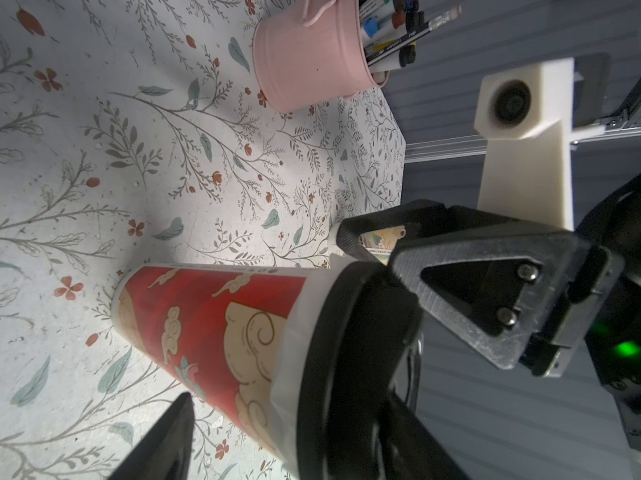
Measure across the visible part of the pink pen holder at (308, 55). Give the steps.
Physical size ≈ 11.0 cm
Edge pixels: (255, 72), (360, 37)
Size in the image = √((360 − 255)² + (72 − 37)²) = 111 px
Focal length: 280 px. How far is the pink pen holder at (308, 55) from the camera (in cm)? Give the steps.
Depth = focal length × physical size / size in the image = 280 × 11.0 / 111 = 27.7 cm
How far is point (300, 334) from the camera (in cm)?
8.6
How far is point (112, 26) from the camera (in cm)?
18.4
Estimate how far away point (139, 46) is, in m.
0.198
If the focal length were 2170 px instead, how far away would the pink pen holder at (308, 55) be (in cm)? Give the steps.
Depth = focal length × physical size / size in the image = 2170 × 11.0 / 111 = 215.0 cm
